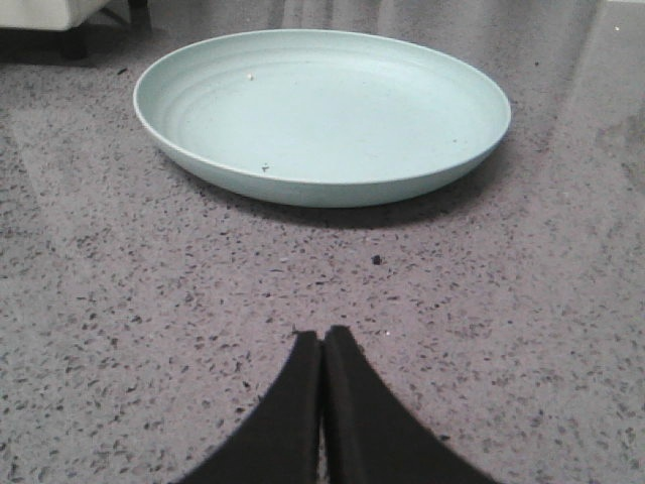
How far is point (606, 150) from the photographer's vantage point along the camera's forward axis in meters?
0.289

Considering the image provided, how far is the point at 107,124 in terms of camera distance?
0.285m

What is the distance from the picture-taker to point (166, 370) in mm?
158

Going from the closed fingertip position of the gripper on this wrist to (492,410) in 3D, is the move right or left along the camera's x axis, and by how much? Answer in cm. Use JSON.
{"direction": "right", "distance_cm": 5.0}

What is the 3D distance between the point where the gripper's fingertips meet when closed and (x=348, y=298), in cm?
6.9

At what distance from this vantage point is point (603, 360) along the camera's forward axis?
0.169 metres

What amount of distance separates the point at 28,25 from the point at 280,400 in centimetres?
34.6

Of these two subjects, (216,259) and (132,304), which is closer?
(132,304)

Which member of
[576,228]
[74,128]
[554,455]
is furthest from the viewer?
[74,128]

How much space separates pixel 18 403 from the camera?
0.146 meters

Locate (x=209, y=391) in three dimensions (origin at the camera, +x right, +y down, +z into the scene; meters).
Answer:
(-0.036, 0.049, 0.152)

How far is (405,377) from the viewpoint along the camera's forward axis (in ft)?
0.524

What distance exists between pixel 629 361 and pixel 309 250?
0.122 metres

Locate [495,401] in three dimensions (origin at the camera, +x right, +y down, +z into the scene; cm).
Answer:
(5.3, 5.3, 15.5)

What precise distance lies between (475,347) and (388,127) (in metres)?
0.157

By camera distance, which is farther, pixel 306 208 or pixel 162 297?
pixel 306 208

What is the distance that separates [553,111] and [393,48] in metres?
0.115

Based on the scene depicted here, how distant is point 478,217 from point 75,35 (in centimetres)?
30.0

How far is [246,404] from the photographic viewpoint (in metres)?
0.150

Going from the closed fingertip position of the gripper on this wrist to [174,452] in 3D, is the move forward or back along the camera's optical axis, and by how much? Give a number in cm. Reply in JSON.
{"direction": "forward", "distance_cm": 2.0}

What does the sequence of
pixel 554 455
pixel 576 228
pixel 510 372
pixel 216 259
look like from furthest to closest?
pixel 576 228 > pixel 216 259 > pixel 510 372 > pixel 554 455

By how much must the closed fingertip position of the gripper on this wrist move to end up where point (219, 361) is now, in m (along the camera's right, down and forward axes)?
(-0.036, 0.010, 0.044)

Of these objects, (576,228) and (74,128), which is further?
(74,128)

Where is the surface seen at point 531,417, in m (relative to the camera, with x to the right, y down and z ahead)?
(0.062, 0.056, 0.151)

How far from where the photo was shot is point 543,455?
14.2cm

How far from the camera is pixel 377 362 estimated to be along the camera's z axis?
0.164 meters
